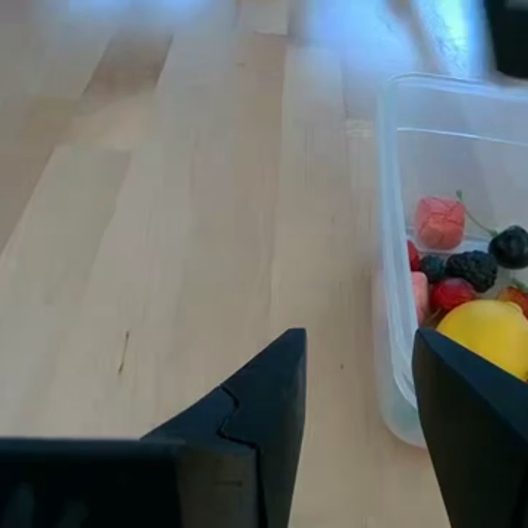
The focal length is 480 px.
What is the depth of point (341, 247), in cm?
28.8
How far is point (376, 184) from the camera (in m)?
0.327
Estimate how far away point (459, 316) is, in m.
0.237
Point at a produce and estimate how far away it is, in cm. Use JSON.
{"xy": [471, 266], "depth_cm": 27.0}
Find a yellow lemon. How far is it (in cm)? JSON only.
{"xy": [487, 324], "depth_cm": 22.9}
